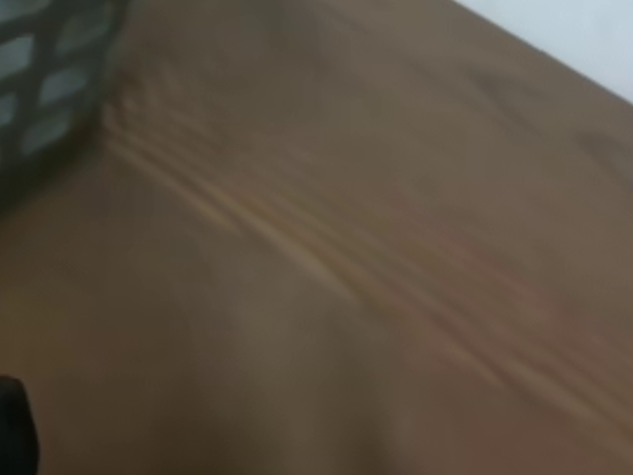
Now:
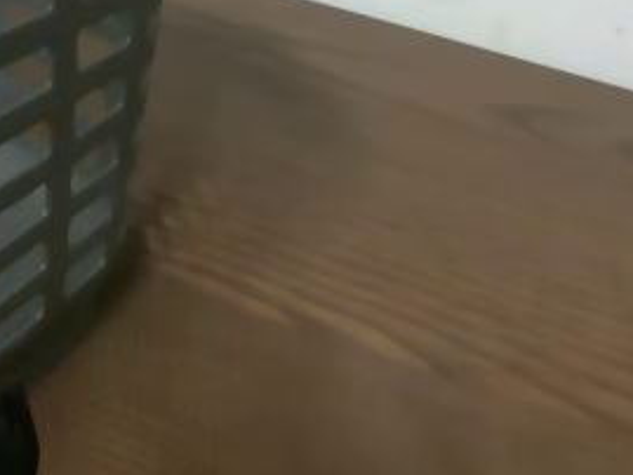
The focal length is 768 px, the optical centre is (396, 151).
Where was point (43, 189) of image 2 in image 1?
[29, 39]
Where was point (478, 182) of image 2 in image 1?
[438, 137]
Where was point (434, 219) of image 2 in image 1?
[389, 163]
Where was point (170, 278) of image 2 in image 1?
[121, 161]
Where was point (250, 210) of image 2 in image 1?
[212, 112]
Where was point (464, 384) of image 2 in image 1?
[390, 326]
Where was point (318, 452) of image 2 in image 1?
[240, 361]
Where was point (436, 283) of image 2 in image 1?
[381, 224]
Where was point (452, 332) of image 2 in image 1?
[388, 275]
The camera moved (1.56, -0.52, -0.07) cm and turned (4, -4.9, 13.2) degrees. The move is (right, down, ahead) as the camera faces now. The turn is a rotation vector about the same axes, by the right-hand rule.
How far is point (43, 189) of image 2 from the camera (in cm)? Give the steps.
Same point in image 1: (29, 39)
Lens distortion: small
With the camera's turn undone = (29, 39) rotated by (-4, 4.9, -13.2) degrees = (98, 172)
Shift in x = 98 - 43 = 55 px
Pixels from centre = 98 - 396 = -298 px
Depth = (focal length · move right - pixels from centre · move ahead) / shift = (768 · 1.56 - (-298) · (-0.07)) / 55 = (1198.08 - 20.86) / 55 = 1177.22 / 55 = 21.4 cm
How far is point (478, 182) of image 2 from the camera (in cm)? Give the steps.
Same point in image 1: (438, 137)
Lens distortion: small
With the camera's turn undone = (438, 137) rotated by (-4, 4.9, -13.2) degrees = (506, 173)
Shift in x = 506 - 478 = 28 px
Pixels from centre = 506 - 396 = 110 px
Depth = (focal length · move right - pixels from centre · move ahead) / shift = (768 · 1.56 - 110 · (-0.07)) / 28 = (1198.08 - (-7.7)) / 28 = 1205.78 / 28 = 43.1 cm
